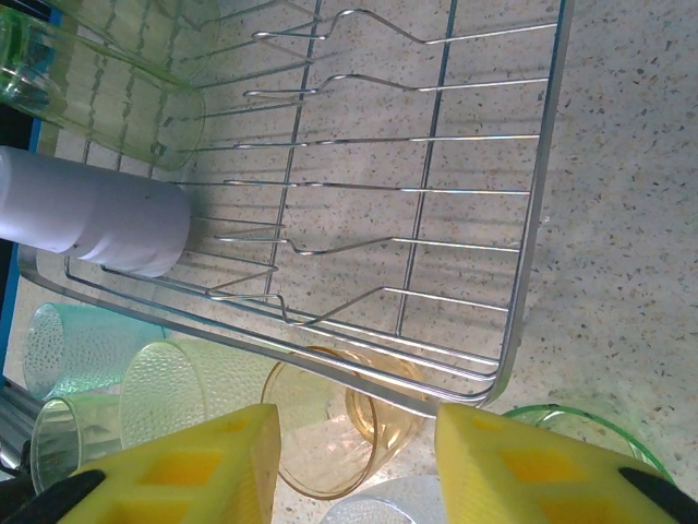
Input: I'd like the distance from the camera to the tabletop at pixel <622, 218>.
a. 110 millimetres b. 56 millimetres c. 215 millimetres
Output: c
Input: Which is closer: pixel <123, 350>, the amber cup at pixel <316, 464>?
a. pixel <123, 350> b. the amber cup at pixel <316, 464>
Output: b
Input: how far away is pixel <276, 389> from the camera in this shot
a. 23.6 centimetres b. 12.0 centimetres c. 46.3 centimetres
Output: a
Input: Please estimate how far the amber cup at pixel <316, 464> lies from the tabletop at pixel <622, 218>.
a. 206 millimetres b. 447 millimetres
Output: a
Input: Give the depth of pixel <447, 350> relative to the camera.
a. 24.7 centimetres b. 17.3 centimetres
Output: a
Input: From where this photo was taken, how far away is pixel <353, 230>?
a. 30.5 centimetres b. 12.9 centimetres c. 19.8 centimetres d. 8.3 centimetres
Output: a
